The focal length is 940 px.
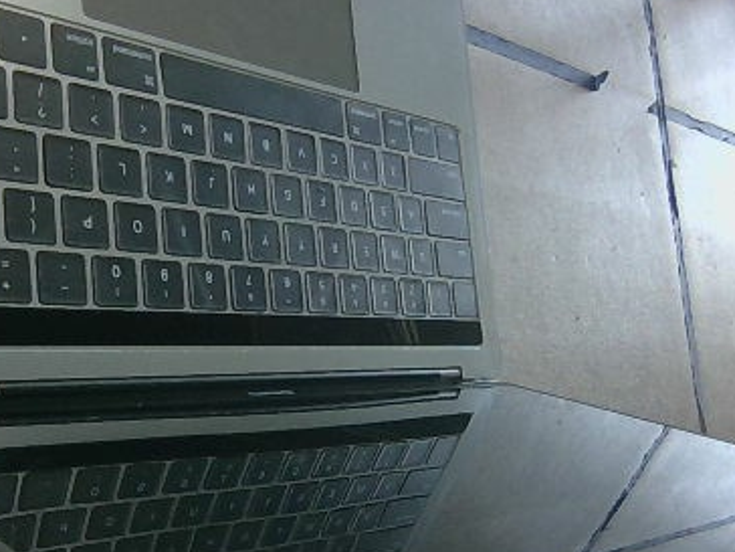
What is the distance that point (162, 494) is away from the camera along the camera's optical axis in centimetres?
21.3

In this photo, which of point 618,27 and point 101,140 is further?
point 618,27

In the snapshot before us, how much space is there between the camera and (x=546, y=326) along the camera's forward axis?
1.665 ft

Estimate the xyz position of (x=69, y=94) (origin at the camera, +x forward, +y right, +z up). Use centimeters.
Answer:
(29.7, -9.5, 5.8)

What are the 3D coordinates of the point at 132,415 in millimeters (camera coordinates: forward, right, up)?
(283, -72, -43)

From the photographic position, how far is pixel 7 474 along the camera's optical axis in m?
0.206

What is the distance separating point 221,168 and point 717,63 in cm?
55.4

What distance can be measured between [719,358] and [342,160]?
0.399 m

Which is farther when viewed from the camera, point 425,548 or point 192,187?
point 192,187

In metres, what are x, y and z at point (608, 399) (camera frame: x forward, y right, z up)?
(0.546, 0.138, -0.071)

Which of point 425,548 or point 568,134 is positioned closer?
point 425,548

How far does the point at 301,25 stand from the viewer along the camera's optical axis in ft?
1.270

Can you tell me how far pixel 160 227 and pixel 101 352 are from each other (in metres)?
0.050

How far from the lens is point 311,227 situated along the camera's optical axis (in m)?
0.371

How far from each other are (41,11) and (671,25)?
533 mm

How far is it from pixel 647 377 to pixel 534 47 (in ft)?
0.686

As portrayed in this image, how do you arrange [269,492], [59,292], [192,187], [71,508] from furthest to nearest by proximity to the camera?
[192,187] > [59,292] > [269,492] > [71,508]

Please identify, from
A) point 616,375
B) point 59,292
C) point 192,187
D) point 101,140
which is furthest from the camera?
point 616,375

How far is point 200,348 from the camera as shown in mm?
318

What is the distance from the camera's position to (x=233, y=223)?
0.339 metres

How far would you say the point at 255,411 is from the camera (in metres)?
0.314

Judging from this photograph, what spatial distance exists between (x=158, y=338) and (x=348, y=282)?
98 mm

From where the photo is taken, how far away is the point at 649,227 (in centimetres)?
62.3
